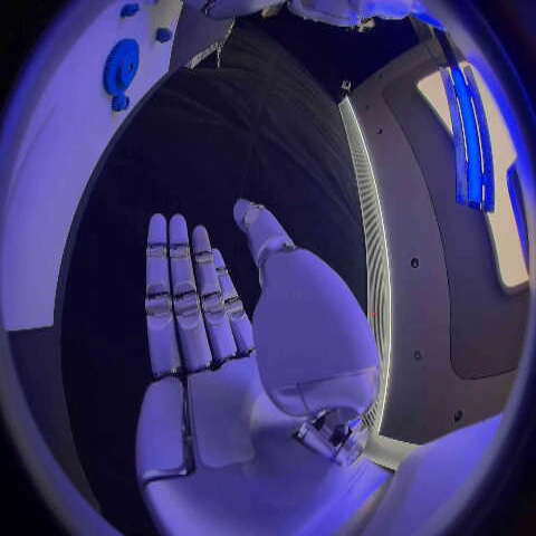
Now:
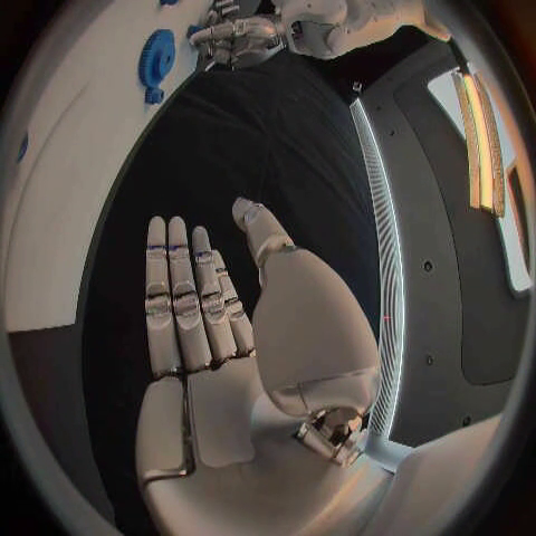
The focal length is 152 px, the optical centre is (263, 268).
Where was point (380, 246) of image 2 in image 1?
[366, 242]
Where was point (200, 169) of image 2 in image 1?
[182, 167]
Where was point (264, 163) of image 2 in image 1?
[247, 161]
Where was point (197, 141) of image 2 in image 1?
[180, 139]
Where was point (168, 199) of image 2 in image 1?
[150, 199]
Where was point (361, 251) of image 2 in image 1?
[347, 248]
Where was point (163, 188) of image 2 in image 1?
[145, 187]
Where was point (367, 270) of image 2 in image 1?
[354, 267]
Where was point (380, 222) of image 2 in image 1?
[366, 217]
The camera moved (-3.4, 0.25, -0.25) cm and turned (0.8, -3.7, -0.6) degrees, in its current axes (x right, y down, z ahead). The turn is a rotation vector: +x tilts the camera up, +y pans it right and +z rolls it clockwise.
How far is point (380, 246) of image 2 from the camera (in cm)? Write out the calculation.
In image 1: (366, 242)
Lens distortion: too large to triangulate
Estimated depth ≈ 120.5 cm
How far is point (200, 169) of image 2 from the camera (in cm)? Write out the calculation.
In image 1: (182, 167)
Lens distortion: too large to triangulate
Estimated depth ≈ 58.7 cm
